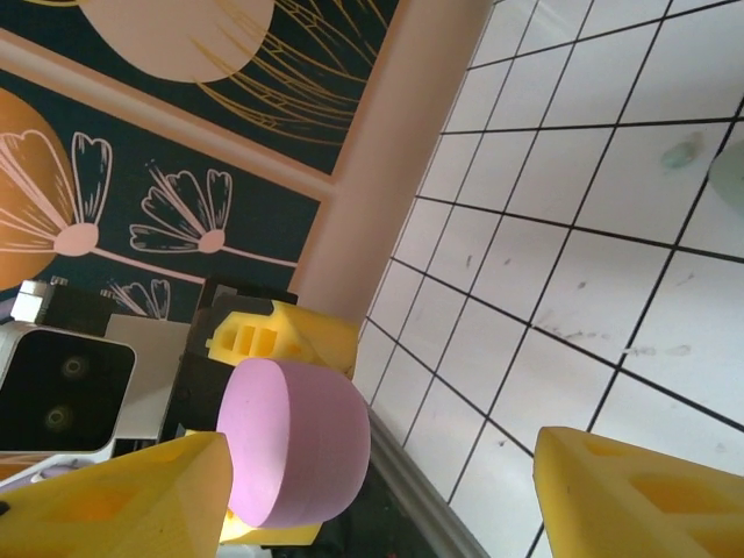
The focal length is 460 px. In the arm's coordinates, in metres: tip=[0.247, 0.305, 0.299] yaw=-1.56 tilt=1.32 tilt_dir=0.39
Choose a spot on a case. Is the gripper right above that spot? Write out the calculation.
Case: at (297, 440)
Where the gripper would land: right of the image
Gap right in the image ≈ -0.019 m
Gap up in the image ≈ 0.007 m
Image right, in the arm's axes = (cos(yaw), sin(yaw)) = (cos(-1.56), sin(-1.56)) = (0.011, -1.000)
Image up, in the arm's axes = (-sin(yaw), cos(yaw)) = (1.000, 0.011)
Move = gap right × image right + gap up × image up = -0.019 × (0.011, -1.000) + 0.007 × (1.000, 0.011) = (0.007, 0.019) m
Target = tip + move = (0.247, 0.305) + (0.007, 0.019) = (0.254, 0.324) m
Length of the move = √(0.007² + 0.019²) = 0.02025 m
Lined up (within 0.02 m)? 0.02025 ≥ 0.02, so no
